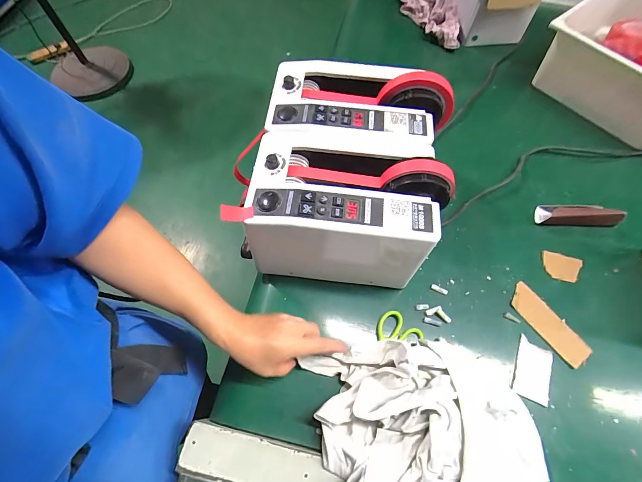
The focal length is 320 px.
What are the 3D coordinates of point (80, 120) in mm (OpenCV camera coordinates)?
(-179, -90, 241)

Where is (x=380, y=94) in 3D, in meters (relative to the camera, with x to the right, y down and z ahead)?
(0.078, -0.190, 0.421)

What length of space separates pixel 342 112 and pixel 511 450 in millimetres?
433

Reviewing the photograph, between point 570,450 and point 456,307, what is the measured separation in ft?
0.635

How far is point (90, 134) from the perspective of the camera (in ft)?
0.821

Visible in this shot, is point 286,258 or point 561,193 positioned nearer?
point 286,258

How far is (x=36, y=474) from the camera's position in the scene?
0.619 feet

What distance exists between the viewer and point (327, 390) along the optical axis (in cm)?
39.3

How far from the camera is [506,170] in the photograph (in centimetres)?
55.0

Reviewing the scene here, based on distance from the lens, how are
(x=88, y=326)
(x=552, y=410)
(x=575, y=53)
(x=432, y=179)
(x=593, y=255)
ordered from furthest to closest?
1. (x=575, y=53)
2. (x=593, y=255)
3. (x=552, y=410)
4. (x=432, y=179)
5. (x=88, y=326)

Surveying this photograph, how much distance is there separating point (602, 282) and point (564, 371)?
15.3 cm

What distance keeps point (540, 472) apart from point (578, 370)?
13.8 centimetres

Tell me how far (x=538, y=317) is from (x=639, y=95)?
59.5 cm

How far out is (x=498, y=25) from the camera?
0.687 metres

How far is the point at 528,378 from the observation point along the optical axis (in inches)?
15.92

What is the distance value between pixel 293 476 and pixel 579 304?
1.418ft

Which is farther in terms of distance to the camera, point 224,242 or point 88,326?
point 224,242

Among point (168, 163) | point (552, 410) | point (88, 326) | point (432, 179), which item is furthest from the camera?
point (168, 163)

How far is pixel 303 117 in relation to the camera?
1.307 ft

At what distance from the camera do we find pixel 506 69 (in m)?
0.691

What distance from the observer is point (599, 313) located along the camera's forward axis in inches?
17.43

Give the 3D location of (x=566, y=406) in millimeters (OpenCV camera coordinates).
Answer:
(296, 199, 390)
